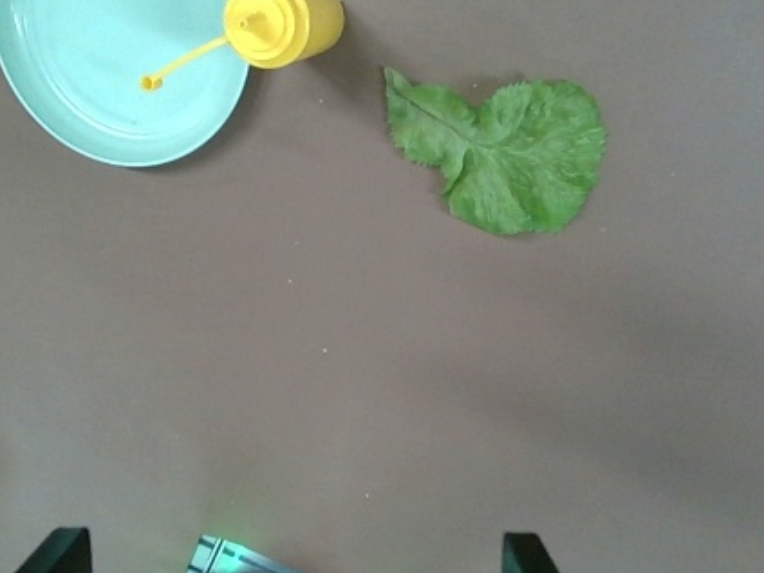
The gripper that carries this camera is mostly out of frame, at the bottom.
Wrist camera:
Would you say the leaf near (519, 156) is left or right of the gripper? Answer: right
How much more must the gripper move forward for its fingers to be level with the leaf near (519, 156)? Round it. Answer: 0.35 meters
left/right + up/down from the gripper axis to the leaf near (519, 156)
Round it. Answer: right by 0.14 meters / up by 0.12 meters
